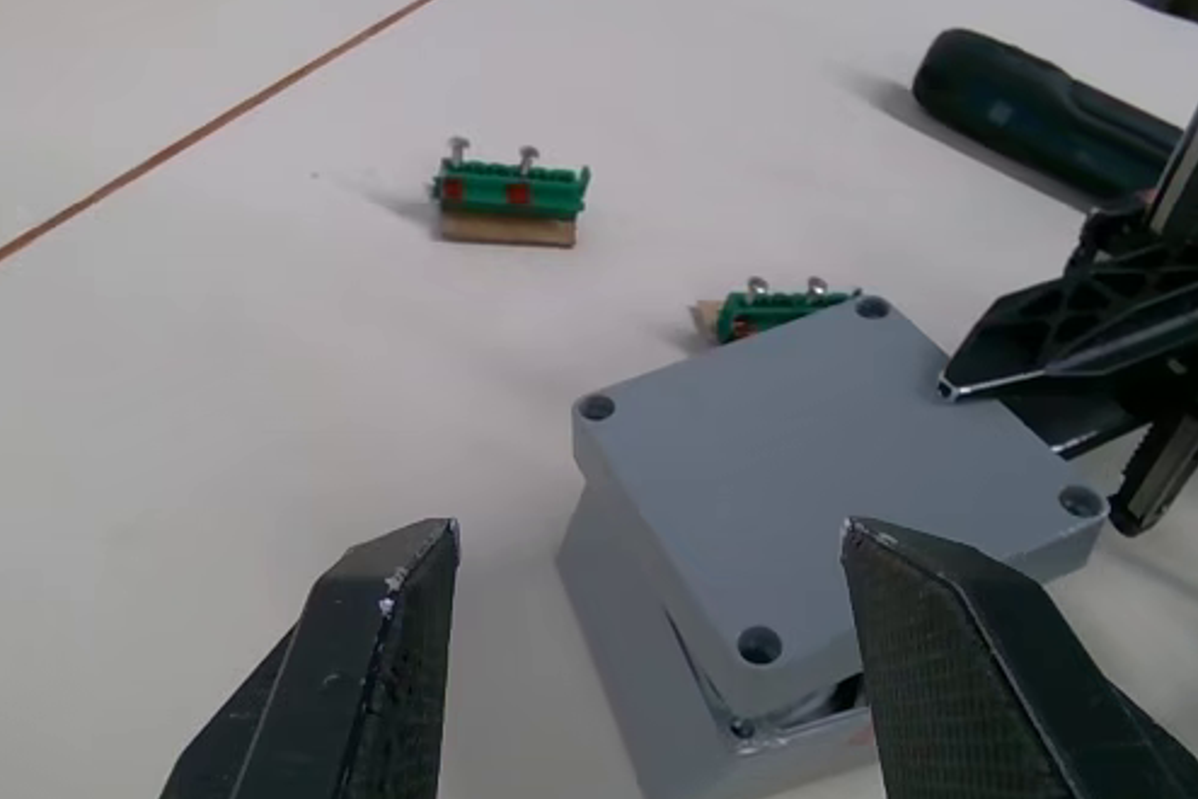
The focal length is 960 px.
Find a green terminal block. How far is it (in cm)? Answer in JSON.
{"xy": [523, 202], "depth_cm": 28.4}
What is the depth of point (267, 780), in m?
0.060
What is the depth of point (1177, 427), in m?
0.214
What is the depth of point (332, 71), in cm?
33.3
